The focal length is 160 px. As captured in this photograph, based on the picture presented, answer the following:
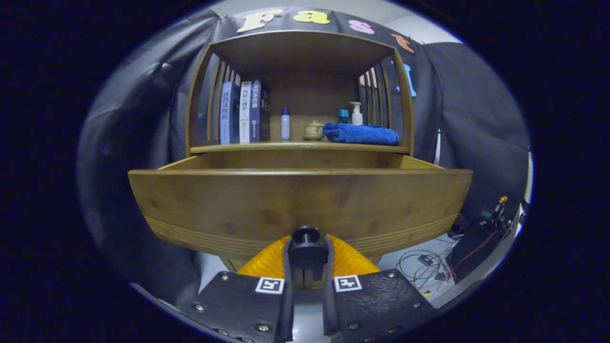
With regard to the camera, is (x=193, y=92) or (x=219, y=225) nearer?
(x=219, y=225)

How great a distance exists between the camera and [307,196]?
13.1cm

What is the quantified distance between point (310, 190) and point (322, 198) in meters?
0.01

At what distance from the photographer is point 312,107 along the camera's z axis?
0.61 metres

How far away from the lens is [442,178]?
0.14 meters

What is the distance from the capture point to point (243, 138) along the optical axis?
18.38 inches

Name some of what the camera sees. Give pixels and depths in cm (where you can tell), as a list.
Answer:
- table (298, 148)
- small lidded ceramic pot (313, 130): 52.3 cm
- drawer (300, 205): 13.3 cm
- blue cap (285, 111): 51.5 cm
- dark round knob (306, 236)
- folded blue towel (360, 133): 34.6 cm

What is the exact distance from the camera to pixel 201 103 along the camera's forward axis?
0.52 m

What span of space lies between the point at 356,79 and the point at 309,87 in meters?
0.23

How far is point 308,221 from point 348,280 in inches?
3.11

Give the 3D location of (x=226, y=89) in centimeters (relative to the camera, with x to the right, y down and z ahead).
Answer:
(-26.8, -33.3, 37.9)

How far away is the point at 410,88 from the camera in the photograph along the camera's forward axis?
278 millimetres

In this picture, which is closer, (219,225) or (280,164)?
(219,225)

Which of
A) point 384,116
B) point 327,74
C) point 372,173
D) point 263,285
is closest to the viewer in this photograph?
point 263,285

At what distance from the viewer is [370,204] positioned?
0.14 m

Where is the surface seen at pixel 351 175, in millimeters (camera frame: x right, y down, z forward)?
(37, -3, 126)

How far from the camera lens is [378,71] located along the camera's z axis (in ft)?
1.28

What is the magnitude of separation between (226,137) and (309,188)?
1.415ft
